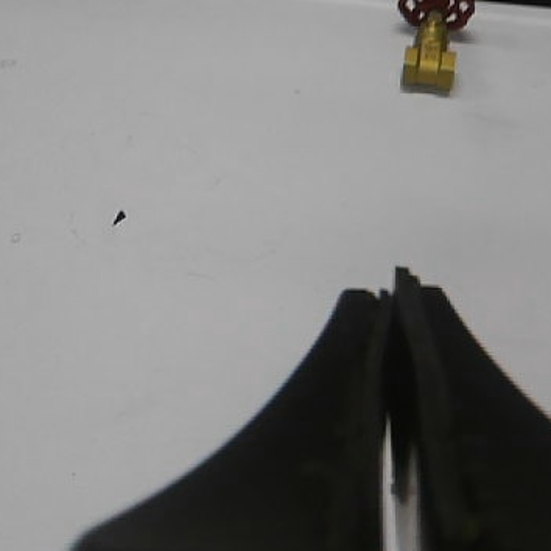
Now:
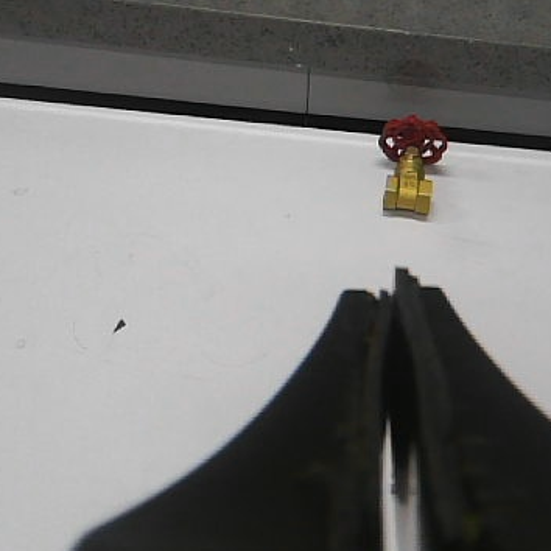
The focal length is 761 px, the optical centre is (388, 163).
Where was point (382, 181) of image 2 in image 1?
[400, 51]
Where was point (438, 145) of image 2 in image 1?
[464, 8]
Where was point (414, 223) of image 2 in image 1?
[435, 100]
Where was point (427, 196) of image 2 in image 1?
[450, 70]
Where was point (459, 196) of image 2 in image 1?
[486, 68]
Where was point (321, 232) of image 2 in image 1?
[334, 110]
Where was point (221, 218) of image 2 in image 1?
[226, 93]
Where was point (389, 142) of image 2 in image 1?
[410, 5]
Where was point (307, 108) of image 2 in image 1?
out of view
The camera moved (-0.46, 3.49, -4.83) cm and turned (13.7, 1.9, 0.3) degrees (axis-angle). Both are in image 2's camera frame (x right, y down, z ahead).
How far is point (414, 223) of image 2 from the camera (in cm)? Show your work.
Same point in image 1: (435, 100)
Lens distortion: small
Corrected for the turn = (435, 100) rotated by (-13.7, -1.9, -0.3) degrees = (410, 283)
Disparity in y = 283 - 223 = 60 px
Pixels from centre = 283 - 163 = 120 px
Depth = (focal length * move down - pixels from centre * move ahead) / disparity = (761 * 3.49 - 120 * (-4.83)) / 60 = (2655.89 - (-579.6)) / 60 = 3235.49 / 60 = 53.9 cm
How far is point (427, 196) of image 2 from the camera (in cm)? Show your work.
Same point in image 1: (450, 70)
Lens distortion: small
Corrected for the turn = (450, 70) rotated by (-13.7, -1.9, -0.3) degrees = (425, 253)
Disparity in y = 253 - 196 = 57 px
Pixels from centre = 253 - 163 = 90 px
Depth = (focal length * move down - pixels from centre * move ahead) / disparity = (761 * 3.49 - 90 * (-4.83)) / 57 = (2655.89 - (-434.7)) / 57 = 3090.59 / 57 = 54.2 cm
